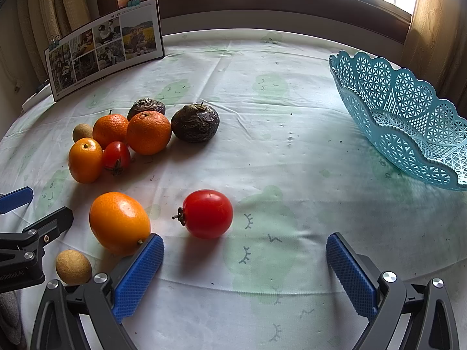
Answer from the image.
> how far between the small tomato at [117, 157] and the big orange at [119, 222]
roughly 0.069 m
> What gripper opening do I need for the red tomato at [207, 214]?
roughly 0.028 m
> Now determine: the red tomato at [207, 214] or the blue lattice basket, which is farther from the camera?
the blue lattice basket
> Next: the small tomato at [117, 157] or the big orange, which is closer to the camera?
the big orange
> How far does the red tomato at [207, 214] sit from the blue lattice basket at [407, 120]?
roughly 0.276 m
